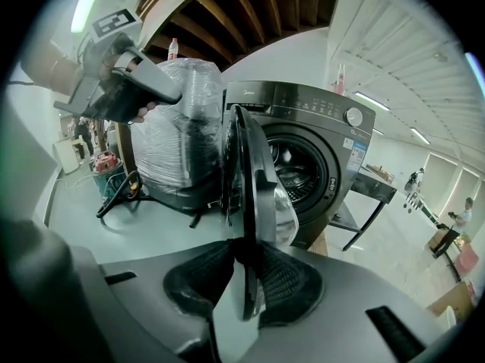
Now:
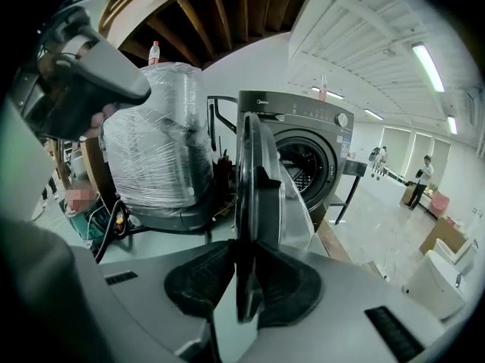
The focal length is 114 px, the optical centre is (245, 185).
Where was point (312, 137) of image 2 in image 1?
[308, 136]
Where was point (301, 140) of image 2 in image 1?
[293, 139]
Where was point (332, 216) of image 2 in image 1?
[341, 241]
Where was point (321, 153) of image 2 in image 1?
[319, 159]
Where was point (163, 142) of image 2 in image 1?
[168, 128]
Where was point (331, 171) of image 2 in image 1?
[332, 184]
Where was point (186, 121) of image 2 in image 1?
[191, 112]
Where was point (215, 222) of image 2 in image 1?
[209, 208]
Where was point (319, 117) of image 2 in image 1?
[319, 110]
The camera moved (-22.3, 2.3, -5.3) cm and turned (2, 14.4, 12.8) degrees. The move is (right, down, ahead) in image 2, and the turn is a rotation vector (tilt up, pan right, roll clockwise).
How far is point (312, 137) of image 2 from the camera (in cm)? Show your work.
In image 1: (308, 136)
Lens distortion: too large to triangulate
Estimated depth ≈ 46.1 cm
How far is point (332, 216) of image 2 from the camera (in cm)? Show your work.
In image 1: (341, 241)
Lens distortion: too large to triangulate
Estimated depth ≈ 130.8 cm
